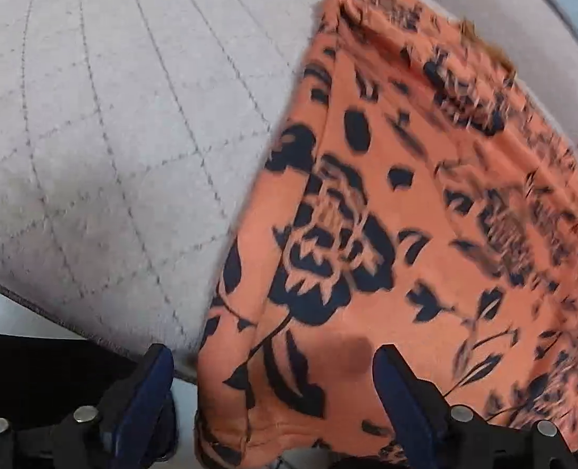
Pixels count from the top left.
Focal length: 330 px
From the viewpoint of this photo, the pale quilted cushion located at (61,111) is 12.1 cm away.
Seen from the camera, of the spot at (479,460) and the spot at (443,211) the further one is the spot at (443,211).
Of the spot at (279,57) and the spot at (224,298), the one sitting further away is the spot at (279,57).
In terms of distance to the camera, between the spot at (232,99) and the spot at (218,449) the larger belongs to the spot at (232,99).
The estimated distance from the spot at (224,298) to the pale quilted cushion located at (61,111) is 12.0 cm.
The straight-line distance between the spot at (218,449) and the spot at (285,76) is 19.5 cm.
